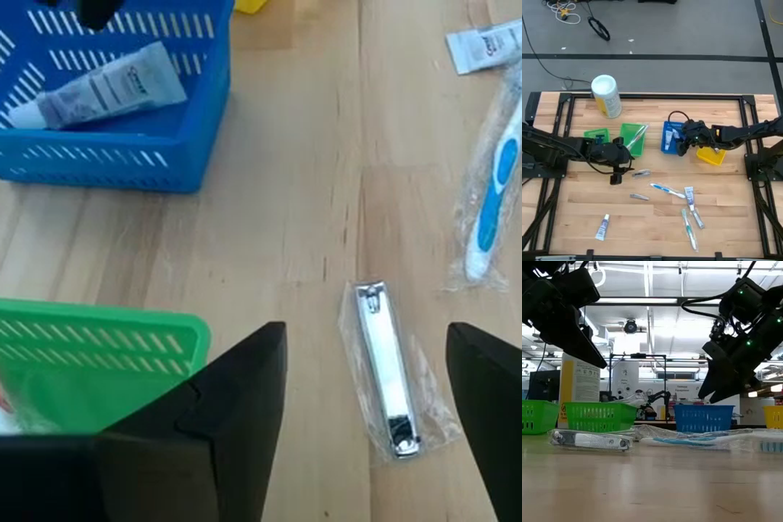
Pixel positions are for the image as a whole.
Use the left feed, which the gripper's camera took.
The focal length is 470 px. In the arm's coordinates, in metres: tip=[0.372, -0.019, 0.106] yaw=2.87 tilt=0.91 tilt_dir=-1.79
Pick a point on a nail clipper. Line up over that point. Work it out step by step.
Nail clipper: pixel (385, 369)
Spot straight below the gripper: (366, 444)
Offset right in the image ~ 0.008 m
Offset up in the image ~ 0.029 m
Image right, in the arm's axes = (cos(yaw), sin(yaw)) = (cos(2.87), sin(2.87)) = (-0.963, 0.268)
Image up, in the arm's axes = (-sin(yaw), cos(yaw)) = (-0.268, -0.963)
Move = offset right * image right + offset up * image up = 0.008 * (-0.963, 0.268) + 0.029 * (-0.268, -0.963) = (-0.015, -0.026) m
Target = tip + move = (0.372, -0.019) + (-0.015, -0.026) = (0.357, -0.045) m
Distance to move = sqrt((-0.015)**2 + (-0.026)**2) = 0.030 m
Already lined up (within 0.02 m)? 0.030 >= 0.02, so no
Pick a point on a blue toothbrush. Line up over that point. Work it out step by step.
Blue toothbrush: pixel (496, 173)
Spot straight below the gripper: (366, 444)
Offset right in the image ~ 0.075 m
Offset up in the image ~ 0.135 m
Image right, in the arm's axes = (cos(yaw), sin(yaw)) = (cos(2.87), sin(2.87)) = (-0.963, 0.268)
Image up, in the arm's axes = (-sin(yaw), cos(yaw)) = (-0.268, -0.963)
Move = offset right * image right + offset up * image up = 0.075 * (-0.963, 0.268) + 0.135 * (-0.268, -0.963) = (-0.108, -0.110) m
Target = tip + move = (0.372, -0.019) + (-0.108, -0.110) = (0.264, -0.129) m
Distance to move = sqrt((-0.108)**2 + (-0.110)**2) = 0.154 m
Already lined up (within 0.02 m)? 0.154 >= 0.02, so no
